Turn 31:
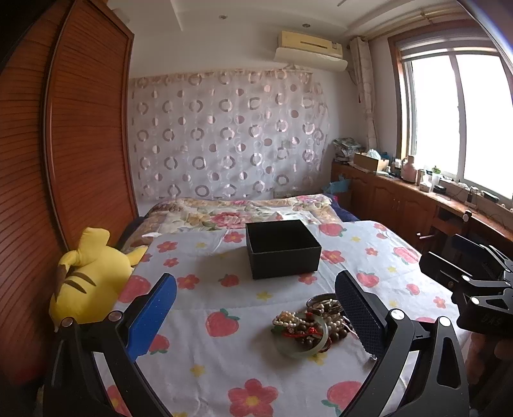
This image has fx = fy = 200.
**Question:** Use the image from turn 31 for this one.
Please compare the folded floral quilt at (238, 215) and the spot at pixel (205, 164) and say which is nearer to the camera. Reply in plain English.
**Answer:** Going with the folded floral quilt at (238, 215).

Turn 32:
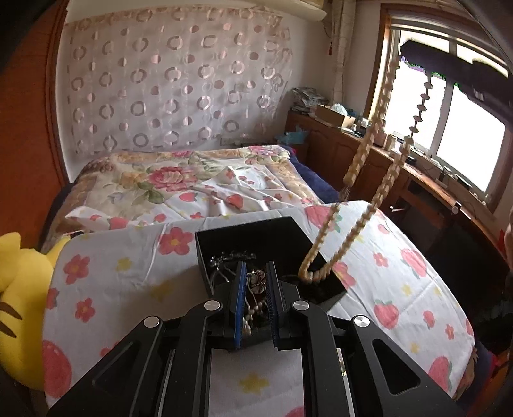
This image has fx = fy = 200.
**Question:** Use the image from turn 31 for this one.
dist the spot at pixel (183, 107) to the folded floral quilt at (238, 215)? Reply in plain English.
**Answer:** Looks like 1.42 metres.

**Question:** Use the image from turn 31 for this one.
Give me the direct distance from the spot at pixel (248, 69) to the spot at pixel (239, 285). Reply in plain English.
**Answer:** It comes to 2.25 metres.

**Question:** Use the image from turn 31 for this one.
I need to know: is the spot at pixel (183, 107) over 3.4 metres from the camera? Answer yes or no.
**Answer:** No.

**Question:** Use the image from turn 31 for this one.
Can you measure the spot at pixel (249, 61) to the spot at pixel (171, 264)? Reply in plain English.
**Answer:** approx 2.26 metres

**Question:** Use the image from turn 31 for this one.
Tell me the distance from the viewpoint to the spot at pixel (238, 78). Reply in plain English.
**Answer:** Looks like 1.76 metres.

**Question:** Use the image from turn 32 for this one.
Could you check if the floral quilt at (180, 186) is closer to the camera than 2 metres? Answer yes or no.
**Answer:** Yes.

